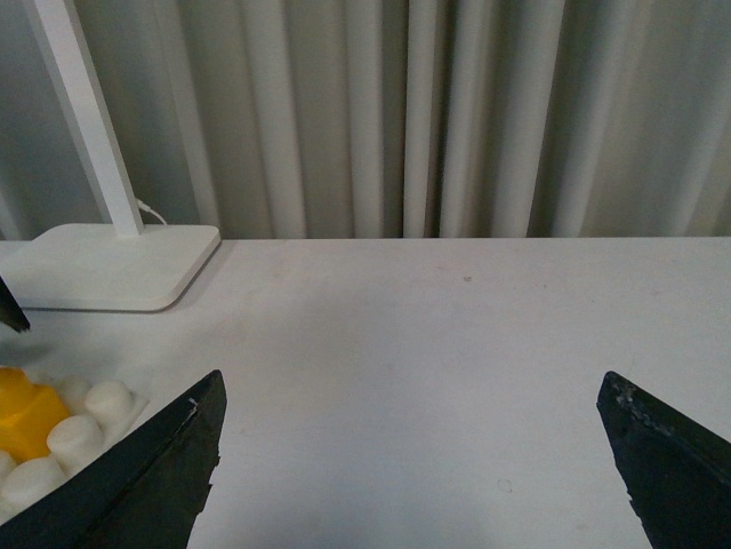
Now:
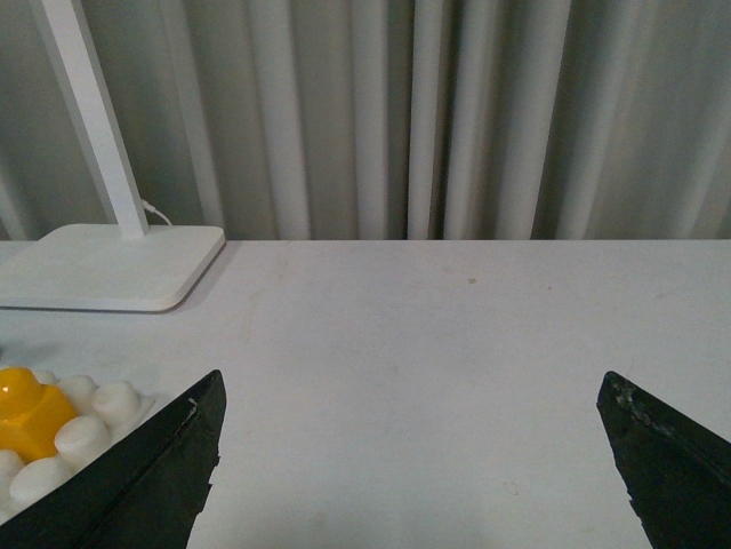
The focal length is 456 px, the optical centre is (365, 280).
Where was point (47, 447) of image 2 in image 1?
[39, 447]
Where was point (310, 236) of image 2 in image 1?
[305, 235]
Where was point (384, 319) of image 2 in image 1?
[379, 318]
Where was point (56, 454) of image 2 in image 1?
[49, 454]
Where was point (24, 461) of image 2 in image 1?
[16, 461]
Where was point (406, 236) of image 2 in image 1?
[402, 234]
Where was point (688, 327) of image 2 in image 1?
[683, 324]
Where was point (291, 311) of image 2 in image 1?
[287, 310]
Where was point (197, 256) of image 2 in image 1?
[192, 256]
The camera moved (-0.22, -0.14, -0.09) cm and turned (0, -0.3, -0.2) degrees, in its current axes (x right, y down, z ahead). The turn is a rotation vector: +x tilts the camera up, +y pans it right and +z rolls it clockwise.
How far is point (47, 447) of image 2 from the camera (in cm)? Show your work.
Same point in image 1: (39, 447)
Lens distortion: small
Corrected for the turn = (39, 447) rotated by (0, 0.3, 0.2) degrees = (42, 445)
Parallax in x = 42 - 47 = -5 px, too small to triangulate
Depth by eye ≈ 26.6 cm
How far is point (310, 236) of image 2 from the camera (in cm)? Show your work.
Same point in image 1: (305, 235)
Lens distortion: small
Corrected for the turn = (305, 235) rotated by (0, 0.3, 0.2) degrees = (308, 235)
Parallax in x = 308 - 310 = -2 px, too small to triangulate
Depth by eye ≈ 59.3 cm
